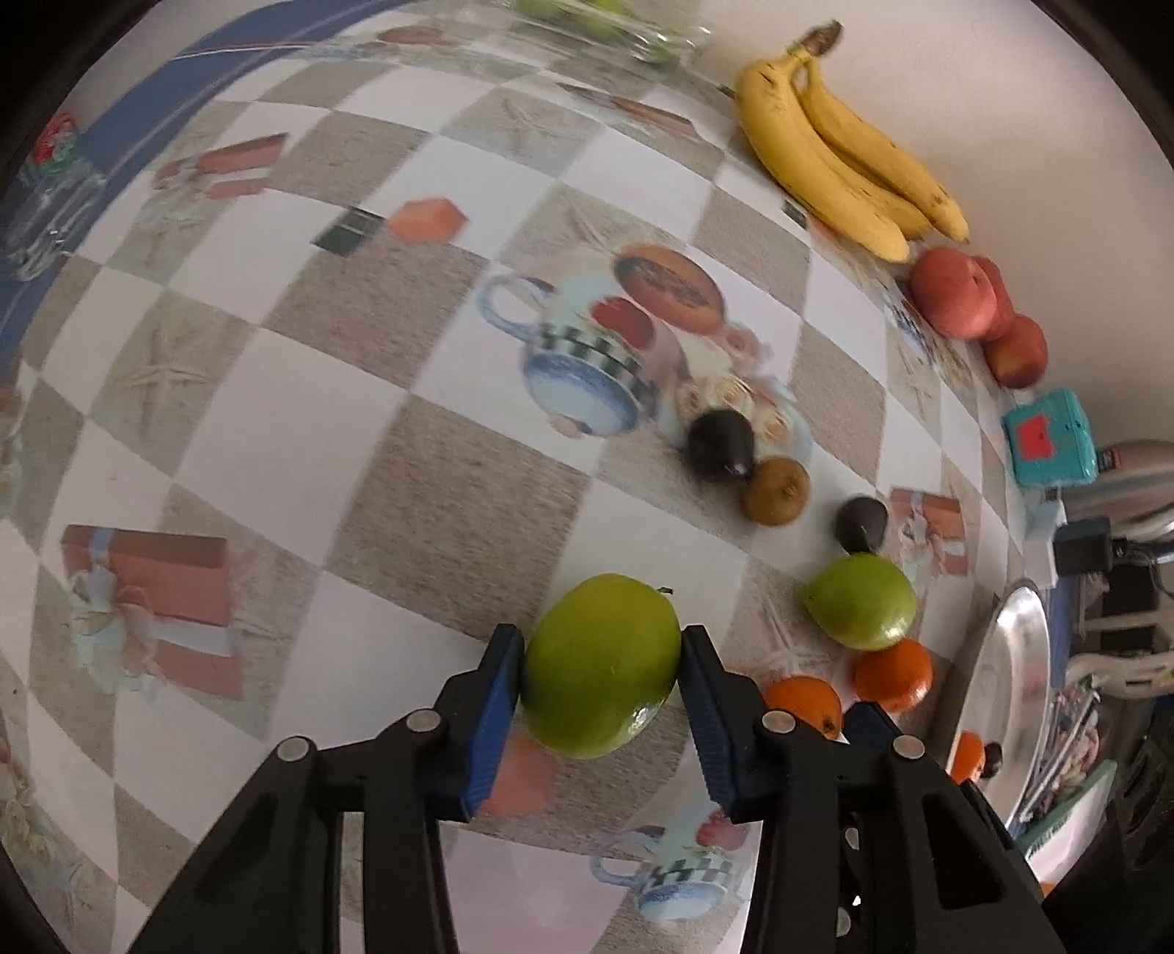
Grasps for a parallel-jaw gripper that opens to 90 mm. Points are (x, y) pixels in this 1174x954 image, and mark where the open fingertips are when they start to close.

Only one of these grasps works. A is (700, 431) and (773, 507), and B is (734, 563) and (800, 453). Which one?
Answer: B

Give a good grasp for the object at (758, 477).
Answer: [[710, 525], [759, 426]]

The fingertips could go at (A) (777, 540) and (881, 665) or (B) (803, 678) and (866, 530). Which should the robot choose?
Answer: B

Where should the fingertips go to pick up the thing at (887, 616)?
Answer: [[813, 665], [865, 547]]

